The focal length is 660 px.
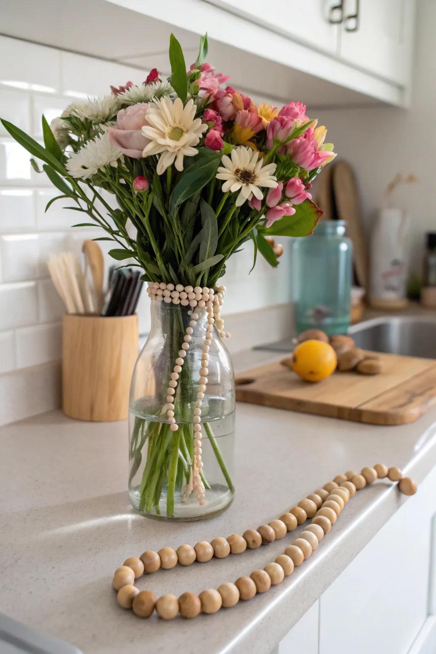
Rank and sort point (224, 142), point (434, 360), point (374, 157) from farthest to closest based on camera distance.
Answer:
point (374, 157)
point (434, 360)
point (224, 142)

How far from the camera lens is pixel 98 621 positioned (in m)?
0.55

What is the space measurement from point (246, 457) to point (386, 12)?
4.08ft

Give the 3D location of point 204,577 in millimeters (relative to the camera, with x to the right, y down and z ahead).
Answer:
(-13, 238, 631)

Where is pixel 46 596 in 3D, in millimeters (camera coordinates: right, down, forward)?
(-152, 239, 588)

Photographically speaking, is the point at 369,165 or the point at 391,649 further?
the point at 369,165

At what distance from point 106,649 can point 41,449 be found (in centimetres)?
48

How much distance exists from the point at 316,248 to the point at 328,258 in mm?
45

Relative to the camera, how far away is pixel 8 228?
1054 mm

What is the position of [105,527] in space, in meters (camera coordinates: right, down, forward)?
(-0.12, 0.22, 0.73)

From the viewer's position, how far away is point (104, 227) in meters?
0.70

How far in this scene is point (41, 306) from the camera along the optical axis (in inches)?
44.0

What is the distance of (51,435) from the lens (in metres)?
1.03

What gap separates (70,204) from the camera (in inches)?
45.2

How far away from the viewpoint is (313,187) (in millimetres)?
2133

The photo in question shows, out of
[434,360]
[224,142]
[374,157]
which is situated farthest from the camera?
[374,157]

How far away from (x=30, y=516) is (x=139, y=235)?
0.34 meters

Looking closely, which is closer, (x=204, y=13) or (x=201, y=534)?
(x=201, y=534)

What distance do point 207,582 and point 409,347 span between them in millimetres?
1503

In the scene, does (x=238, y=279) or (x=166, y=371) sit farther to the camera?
(x=238, y=279)

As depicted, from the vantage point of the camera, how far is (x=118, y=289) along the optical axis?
43.3 inches

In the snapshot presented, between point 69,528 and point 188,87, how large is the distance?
0.48 meters

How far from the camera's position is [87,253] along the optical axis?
114 cm
